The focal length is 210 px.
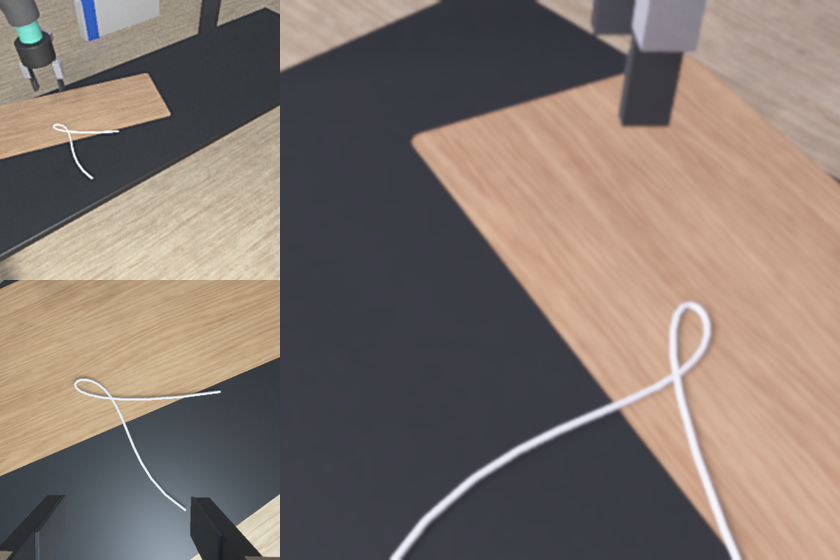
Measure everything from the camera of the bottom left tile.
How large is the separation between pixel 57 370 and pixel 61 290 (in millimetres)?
119

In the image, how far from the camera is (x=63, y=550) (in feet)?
1.111

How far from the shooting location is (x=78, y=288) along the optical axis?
1.021ft

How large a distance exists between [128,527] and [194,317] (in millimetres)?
346

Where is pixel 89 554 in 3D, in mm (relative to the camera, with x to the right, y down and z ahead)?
(-84, 222, 343)

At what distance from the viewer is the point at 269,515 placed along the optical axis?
44.46 inches

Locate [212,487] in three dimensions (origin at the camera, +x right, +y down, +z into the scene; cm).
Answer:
(11.4, 10.9, 35.1)

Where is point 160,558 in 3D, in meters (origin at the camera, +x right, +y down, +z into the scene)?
(0.032, 0.229, 0.353)

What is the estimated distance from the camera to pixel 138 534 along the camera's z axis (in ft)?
1.138

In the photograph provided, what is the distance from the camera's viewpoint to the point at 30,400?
31.7 cm

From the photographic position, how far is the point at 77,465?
330 millimetres

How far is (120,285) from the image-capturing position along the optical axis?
31.6cm

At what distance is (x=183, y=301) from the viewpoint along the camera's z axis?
326 millimetres

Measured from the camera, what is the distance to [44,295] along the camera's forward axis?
30.8cm
